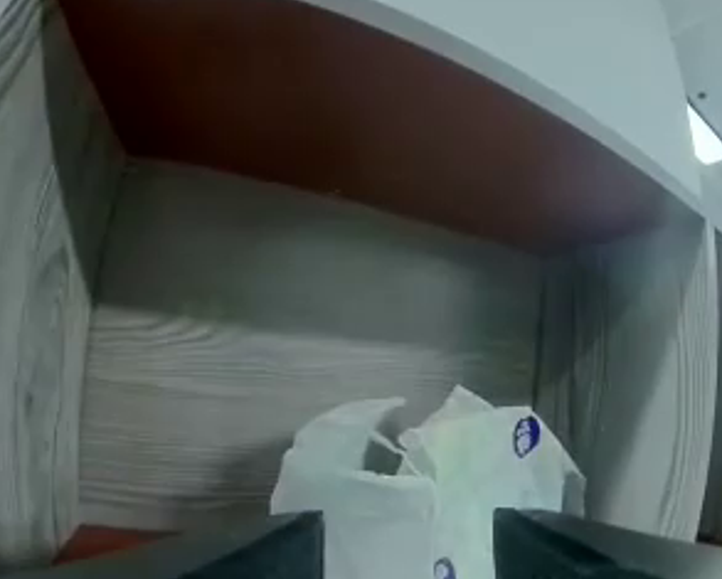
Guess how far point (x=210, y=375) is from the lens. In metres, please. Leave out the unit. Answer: 0.196
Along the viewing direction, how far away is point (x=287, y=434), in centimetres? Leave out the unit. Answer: 20.4
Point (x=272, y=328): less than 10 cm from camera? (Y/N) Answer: N
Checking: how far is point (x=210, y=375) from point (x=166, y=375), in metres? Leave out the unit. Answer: 0.024
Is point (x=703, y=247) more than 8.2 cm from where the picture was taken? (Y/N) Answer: Y
